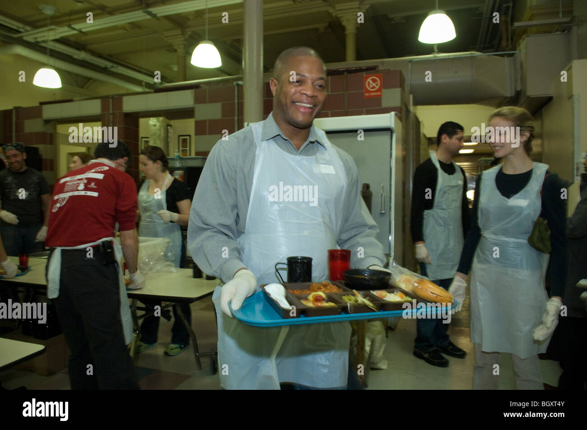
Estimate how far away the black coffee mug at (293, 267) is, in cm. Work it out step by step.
Edge pixels: (274, 268), (312, 268)
True size ≈ 13.1 cm
Apparent size = 312 - 274 = 38 px
Focal length ≈ 390 px
Distance from the camera = focal length * true size / apparent size = 390 * 13.1 / 38 = 134.4 cm
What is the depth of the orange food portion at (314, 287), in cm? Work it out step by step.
Edge pixels: (287, 289), (337, 286)
True size ≈ 17.7 cm
Apparent size = sqrt((337 - 287)^2 + (289 - 286)^2) = 50 px
Distance from the camera = focal length * true size / apparent size = 390 * 17.7 / 50 = 138.1 cm
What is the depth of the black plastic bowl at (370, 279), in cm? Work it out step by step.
Edge pixels: (343, 279), (390, 279)
True size ≈ 16.6 cm
Apparent size = 390 - 343 = 47 px
Distance from the camera = focal length * true size / apparent size = 390 * 16.6 / 47 = 137.7 cm
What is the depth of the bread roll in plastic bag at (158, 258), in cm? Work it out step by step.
Edge pixels: (155, 237), (155, 272)
True size ≈ 28.3 cm
Apparent size = 272 - 237 = 35 px
Distance from the camera = focal length * true size / apparent size = 390 * 28.3 / 35 = 315.3 cm
